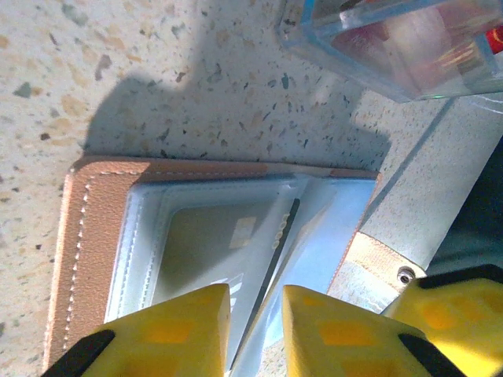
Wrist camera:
lateral gap from the fingertips to the thin dark credit card at (278,248): right by 0.9 cm
the thin dark credit card at (278,248) along-axis offset from fingertips: 3.0 cm
